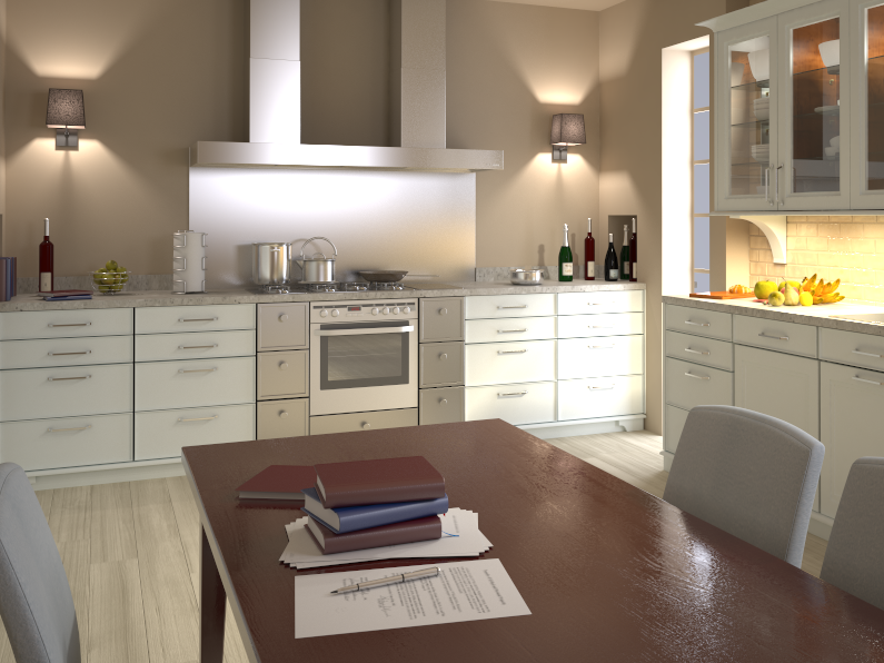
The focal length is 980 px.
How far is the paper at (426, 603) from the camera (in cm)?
130.8
